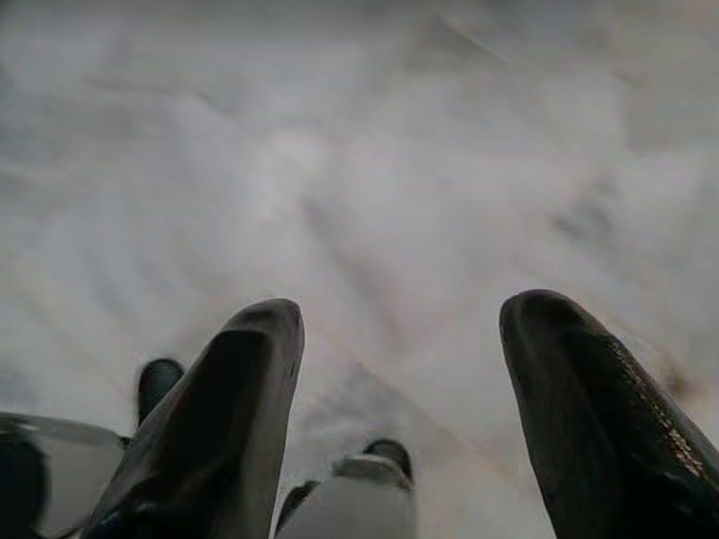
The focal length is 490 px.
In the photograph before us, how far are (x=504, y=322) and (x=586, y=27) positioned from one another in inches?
33.85

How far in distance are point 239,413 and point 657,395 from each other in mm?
54

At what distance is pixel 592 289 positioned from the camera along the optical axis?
1.909 feet

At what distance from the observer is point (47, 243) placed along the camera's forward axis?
0.793 meters

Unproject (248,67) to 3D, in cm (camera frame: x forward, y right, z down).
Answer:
(80.5, -18.2, -33.1)

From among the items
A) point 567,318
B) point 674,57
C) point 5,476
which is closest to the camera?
point 567,318

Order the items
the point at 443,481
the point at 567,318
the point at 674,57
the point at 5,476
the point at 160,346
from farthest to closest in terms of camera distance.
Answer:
the point at 674,57
the point at 160,346
the point at 443,481
the point at 5,476
the point at 567,318

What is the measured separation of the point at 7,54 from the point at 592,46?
38.63 inches

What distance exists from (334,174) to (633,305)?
16.33 inches

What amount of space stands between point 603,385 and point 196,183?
783mm

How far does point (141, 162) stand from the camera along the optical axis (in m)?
0.802

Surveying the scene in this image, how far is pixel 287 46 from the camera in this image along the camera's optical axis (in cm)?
80.2

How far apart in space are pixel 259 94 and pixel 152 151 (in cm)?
19.8

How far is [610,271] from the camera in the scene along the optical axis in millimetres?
585

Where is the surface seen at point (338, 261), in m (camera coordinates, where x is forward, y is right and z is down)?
(0.629, -0.027, -0.010)

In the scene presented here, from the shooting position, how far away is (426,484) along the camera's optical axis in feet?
1.885

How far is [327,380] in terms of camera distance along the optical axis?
0.607 m

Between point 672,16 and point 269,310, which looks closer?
point 269,310

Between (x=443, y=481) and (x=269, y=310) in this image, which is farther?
(x=443, y=481)

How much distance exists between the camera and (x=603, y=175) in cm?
63.4

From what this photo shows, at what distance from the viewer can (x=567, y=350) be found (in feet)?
0.242

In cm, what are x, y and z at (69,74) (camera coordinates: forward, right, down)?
(84.1, -49.5, -33.3)

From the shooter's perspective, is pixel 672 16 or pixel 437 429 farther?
pixel 672 16
